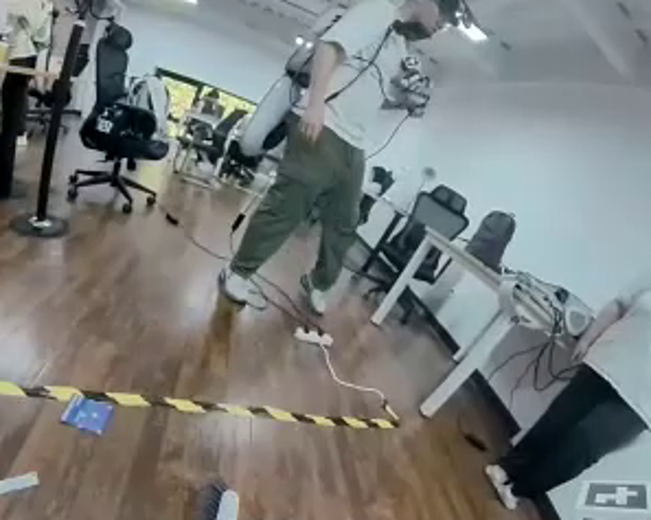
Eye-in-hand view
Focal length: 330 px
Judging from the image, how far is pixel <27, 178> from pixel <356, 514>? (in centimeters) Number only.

276.0

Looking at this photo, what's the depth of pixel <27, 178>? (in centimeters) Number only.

180.2

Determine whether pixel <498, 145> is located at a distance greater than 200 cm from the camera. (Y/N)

Y

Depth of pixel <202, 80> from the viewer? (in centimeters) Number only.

564.2

